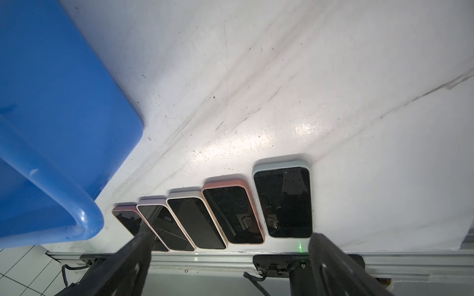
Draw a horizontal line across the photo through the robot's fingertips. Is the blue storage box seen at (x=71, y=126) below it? No.
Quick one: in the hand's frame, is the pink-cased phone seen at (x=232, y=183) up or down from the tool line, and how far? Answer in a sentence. The gripper's vertical error to the pink-cased phone seen at (x=232, y=183), expressed in its own frame, is 2.4 inches down.
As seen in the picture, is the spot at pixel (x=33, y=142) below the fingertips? No.
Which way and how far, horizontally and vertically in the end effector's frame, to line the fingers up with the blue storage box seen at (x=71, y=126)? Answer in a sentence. To line the gripper up with the blue storage box seen at (x=71, y=126) in its own frame, it should move 5.2 inches to the left and 1.7 inches up.
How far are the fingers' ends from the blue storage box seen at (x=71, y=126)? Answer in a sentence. The blue storage box sits 6.0 inches from the gripper's fingertips.
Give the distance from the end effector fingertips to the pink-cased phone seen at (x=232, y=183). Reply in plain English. Straight-line range from the fingertips to the pink-cased phone seen at (x=232, y=183): 5.7 inches.
